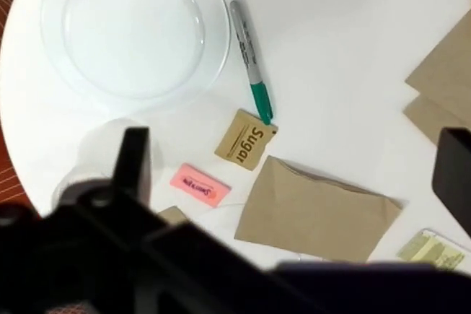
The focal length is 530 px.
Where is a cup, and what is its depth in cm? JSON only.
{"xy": [94, 151], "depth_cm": 57.6}
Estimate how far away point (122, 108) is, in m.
0.561
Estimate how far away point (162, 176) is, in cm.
60.0
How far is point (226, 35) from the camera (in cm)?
51.6
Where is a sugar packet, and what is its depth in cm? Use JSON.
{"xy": [244, 141], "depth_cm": 56.9}
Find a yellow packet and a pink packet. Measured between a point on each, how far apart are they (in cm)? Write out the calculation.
Yellow packet: at (432, 250), depth ≈ 61.4 cm
Pink packet: at (200, 185), depth ≈ 60.1 cm
Offset in the image plane ≈ 28.0 cm
Depth offset = 61.4 − 60.1 = 1.3 cm
Straight-line distance = √(offset in the image plane² + depth offset²) = √(28.0² + 1.3²) = 28.0 cm
